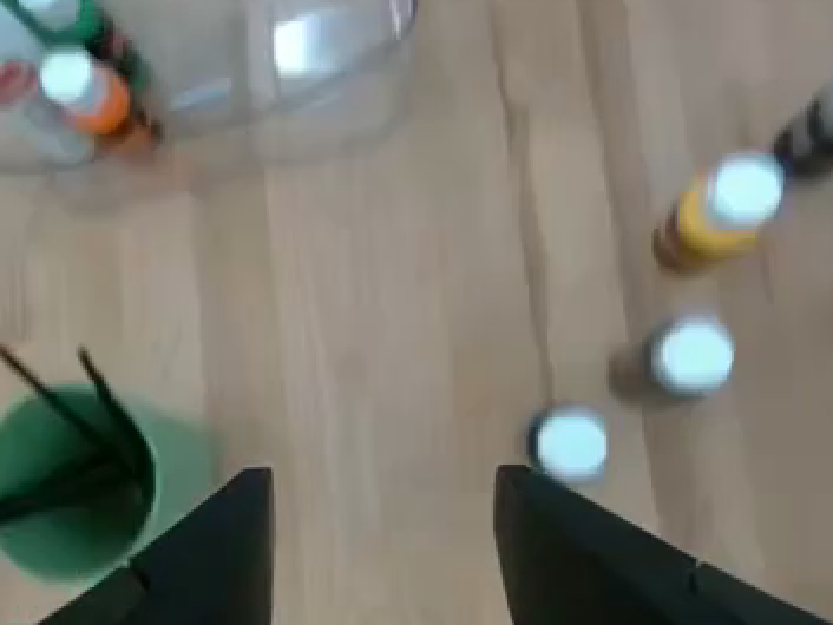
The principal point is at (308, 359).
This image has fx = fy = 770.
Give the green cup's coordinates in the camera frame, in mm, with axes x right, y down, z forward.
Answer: [-107, 83, 342]
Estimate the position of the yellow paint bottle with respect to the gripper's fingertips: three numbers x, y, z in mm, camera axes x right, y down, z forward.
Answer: [165, -82, 205]
